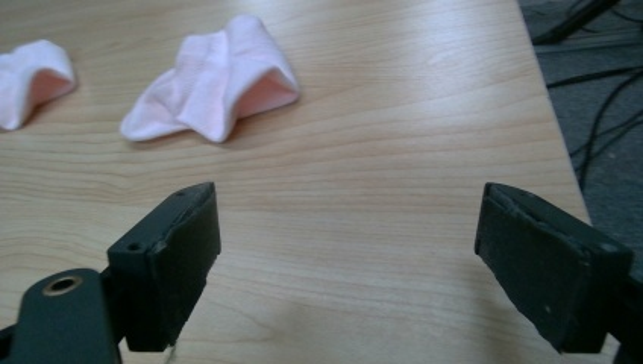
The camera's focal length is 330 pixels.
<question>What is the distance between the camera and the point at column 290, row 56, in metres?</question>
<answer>0.223 m</answer>
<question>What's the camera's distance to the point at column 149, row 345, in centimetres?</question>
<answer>6.7 cm</answer>
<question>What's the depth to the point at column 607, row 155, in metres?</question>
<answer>0.825 m</answer>
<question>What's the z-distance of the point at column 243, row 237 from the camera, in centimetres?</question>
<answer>14.0 cm</answer>
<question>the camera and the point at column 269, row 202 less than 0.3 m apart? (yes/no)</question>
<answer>Yes</answer>
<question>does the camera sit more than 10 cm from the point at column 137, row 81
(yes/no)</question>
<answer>Yes</answer>
